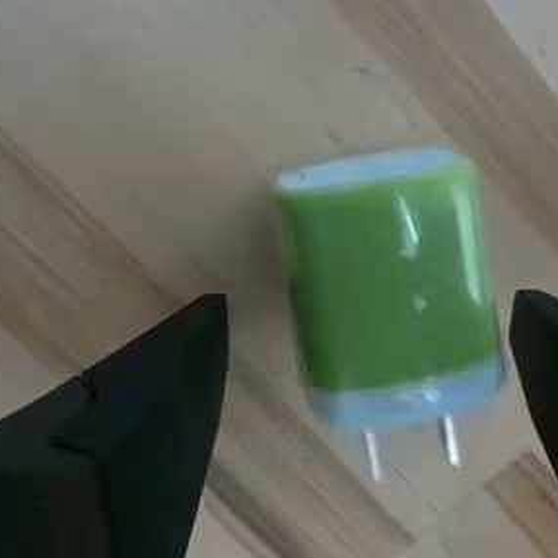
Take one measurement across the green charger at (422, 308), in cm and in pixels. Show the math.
True size ≈ 2.8 cm
Edges: (299, 328), (493, 297)
Size in the image = √((493 - 299)² + (328 - 297)²) = 196 px
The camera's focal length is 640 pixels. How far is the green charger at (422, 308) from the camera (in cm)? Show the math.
Distance = focal length · true size / size in the image = 640 · 2.8 / 196 = 9.1 cm
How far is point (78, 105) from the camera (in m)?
0.104
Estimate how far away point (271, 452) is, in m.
0.120
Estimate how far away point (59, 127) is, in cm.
10.4
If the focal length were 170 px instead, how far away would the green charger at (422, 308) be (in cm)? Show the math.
Distance = focal length · true size / size in the image = 170 · 2.8 / 196 = 2.4 cm
